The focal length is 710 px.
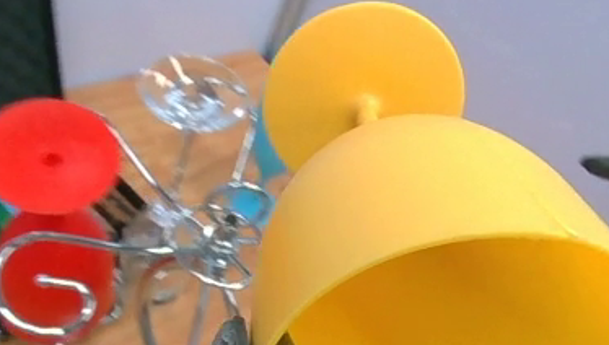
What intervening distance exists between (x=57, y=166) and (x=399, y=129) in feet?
0.890

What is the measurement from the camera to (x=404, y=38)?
255 mm

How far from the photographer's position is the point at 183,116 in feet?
1.406

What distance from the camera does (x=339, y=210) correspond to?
0.124 m

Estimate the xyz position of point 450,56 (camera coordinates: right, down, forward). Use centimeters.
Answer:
(5.0, -4.0, 25.6)

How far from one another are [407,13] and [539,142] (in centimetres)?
71.4

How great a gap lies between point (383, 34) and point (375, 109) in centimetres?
2.6

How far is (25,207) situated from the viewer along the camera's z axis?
0.348 meters

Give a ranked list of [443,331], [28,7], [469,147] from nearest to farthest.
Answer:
[469,147], [443,331], [28,7]

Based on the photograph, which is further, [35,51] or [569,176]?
[569,176]

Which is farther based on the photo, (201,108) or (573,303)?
(201,108)

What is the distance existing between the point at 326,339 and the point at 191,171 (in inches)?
29.77

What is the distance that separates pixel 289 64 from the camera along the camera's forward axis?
261mm

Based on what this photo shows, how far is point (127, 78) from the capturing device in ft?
3.294

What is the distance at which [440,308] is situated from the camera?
176 mm

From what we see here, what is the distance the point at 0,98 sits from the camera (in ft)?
2.541

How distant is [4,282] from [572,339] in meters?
0.372

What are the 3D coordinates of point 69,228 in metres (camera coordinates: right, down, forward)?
(-0.138, 0.033, 0.402)

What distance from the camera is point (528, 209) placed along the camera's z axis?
0.111 meters

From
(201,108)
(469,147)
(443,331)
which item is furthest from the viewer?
(201,108)

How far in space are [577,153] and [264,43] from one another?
20.90 inches

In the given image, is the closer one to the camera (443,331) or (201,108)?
(443,331)

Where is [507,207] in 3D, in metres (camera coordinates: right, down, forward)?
(0.031, 0.006, 0.111)
